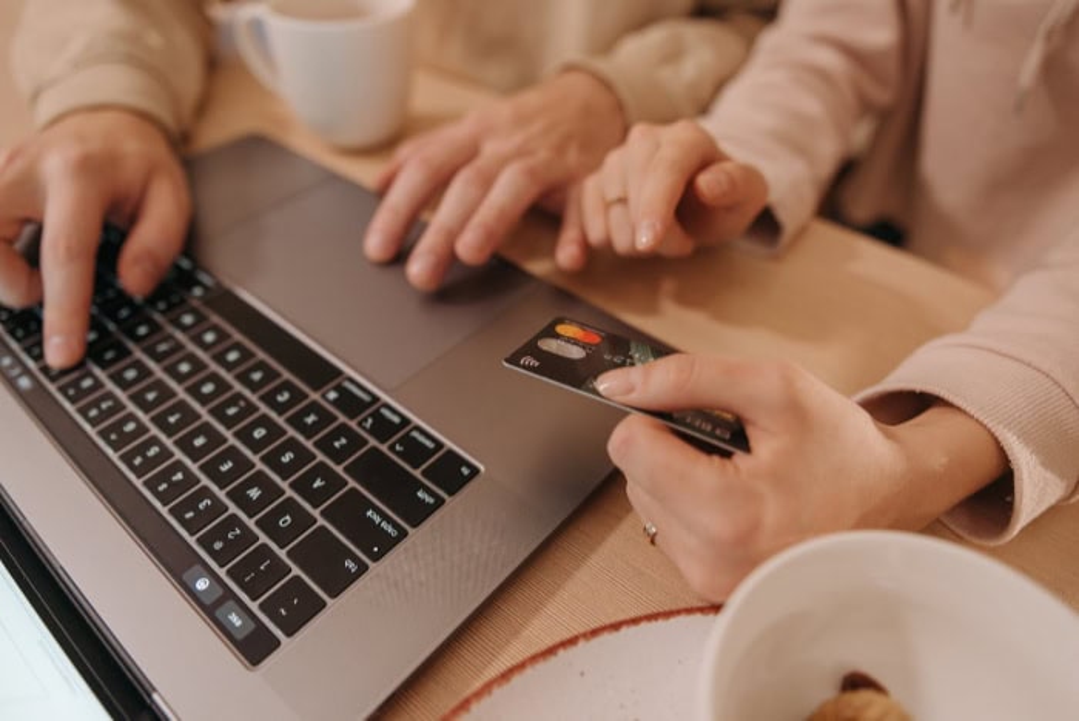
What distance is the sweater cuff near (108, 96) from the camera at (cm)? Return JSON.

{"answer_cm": 50.2}

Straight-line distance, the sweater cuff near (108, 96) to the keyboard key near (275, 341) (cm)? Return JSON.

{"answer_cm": 20.1}

